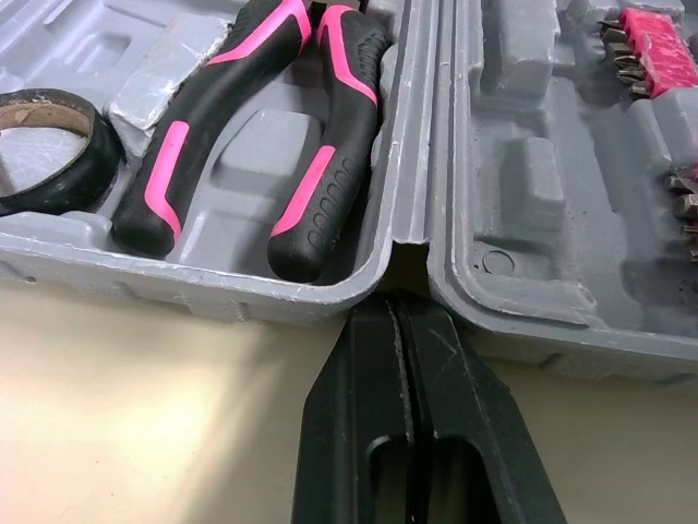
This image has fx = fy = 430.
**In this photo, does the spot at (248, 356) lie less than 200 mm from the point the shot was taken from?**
Yes

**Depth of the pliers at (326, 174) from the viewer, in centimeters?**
9.3 cm

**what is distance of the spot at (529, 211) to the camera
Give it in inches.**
4.0 in

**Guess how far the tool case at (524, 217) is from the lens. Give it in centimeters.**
10.3 cm

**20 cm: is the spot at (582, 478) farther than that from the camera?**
No

